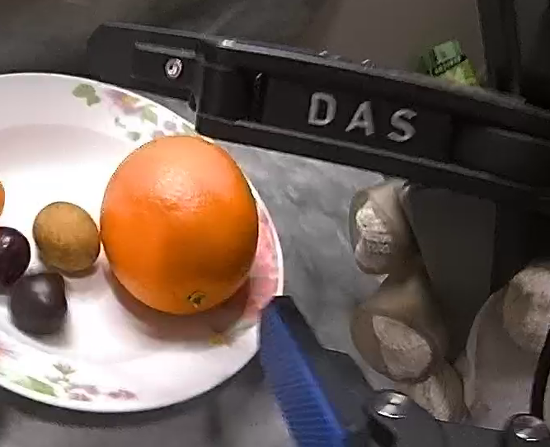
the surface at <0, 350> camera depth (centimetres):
14.2
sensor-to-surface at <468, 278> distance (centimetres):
14.1
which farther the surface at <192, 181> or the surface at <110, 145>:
surface at <110, 145>
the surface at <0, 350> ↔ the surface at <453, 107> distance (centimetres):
14.6
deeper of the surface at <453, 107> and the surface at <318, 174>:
surface at <318, 174>
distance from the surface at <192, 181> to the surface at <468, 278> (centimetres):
10.5
